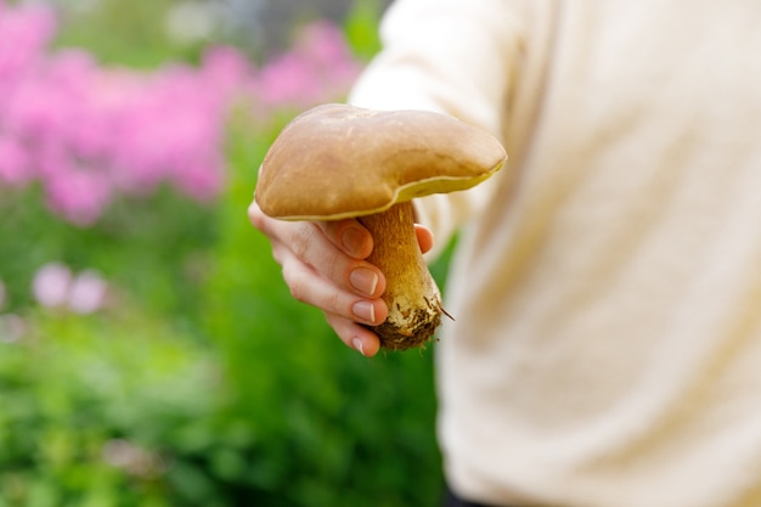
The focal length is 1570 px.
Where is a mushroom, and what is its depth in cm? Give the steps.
Pixel: (377, 191)
Opposite edges: (319, 106), (445, 313)
Size in pixels = √((445 - 319)² + (313 - 106)²) = 242 px
Real size ≈ 12.2 cm
Distance = focal length · real size / size in pixels = 1570 · 12.2 / 242 = 79.1 cm
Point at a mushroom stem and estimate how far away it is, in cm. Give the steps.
Pixel: (402, 280)
Opposite edges: (390, 208), (415, 345)
Size in pixels = √((415 - 390)² + (345 - 208)²) = 139 px
Real size ≈ 7.5 cm
Distance = focal length · real size / size in pixels = 1570 · 7.5 / 139 = 84.7 cm
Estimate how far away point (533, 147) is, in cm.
102.0
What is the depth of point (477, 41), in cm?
98.8
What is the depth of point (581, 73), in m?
0.995
